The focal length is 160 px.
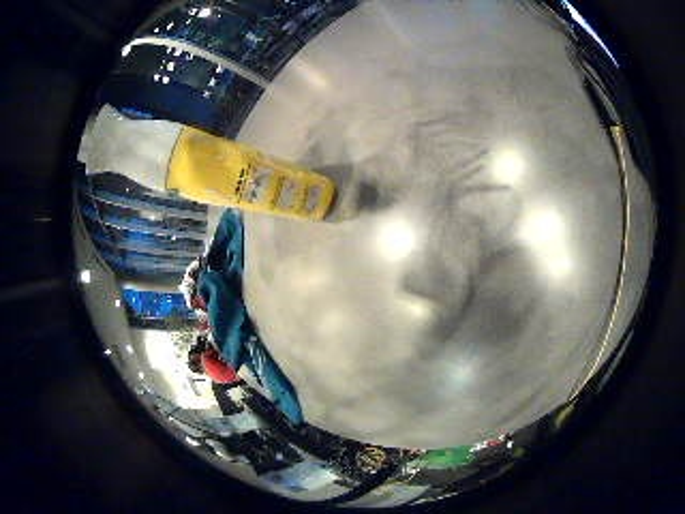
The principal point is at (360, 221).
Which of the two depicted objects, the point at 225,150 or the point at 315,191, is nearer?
the point at 225,150

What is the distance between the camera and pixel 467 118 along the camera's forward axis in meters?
0.108

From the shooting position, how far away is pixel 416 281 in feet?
0.376

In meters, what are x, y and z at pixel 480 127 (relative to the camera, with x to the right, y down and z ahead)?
(0.095, -0.071, 0.102)

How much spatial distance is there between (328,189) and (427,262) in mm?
109

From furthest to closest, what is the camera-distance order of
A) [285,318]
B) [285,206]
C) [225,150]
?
1. [285,318]
2. [285,206]
3. [225,150]

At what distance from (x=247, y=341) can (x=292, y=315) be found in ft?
0.596

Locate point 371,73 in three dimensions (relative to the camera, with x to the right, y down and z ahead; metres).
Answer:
(0.009, -0.190, 0.173)

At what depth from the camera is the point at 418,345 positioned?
10.4 centimetres

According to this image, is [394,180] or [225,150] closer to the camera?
[225,150]

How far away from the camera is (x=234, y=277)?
285 mm

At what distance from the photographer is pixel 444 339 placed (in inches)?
3.75

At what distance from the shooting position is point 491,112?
9.7cm

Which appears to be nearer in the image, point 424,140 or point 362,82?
point 424,140

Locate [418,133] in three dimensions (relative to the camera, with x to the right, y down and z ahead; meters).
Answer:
(0.048, -0.072, 0.131)

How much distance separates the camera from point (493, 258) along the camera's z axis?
0.293 feet

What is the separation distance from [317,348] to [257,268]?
0.586 ft

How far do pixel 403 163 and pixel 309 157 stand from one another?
13.3cm

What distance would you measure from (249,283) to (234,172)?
0.296 meters

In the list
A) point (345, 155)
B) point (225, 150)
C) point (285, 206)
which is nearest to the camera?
point (225, 150)

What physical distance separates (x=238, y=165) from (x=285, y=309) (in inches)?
7.97

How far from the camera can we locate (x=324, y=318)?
6.11 inches

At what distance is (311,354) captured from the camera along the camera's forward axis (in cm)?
15.9
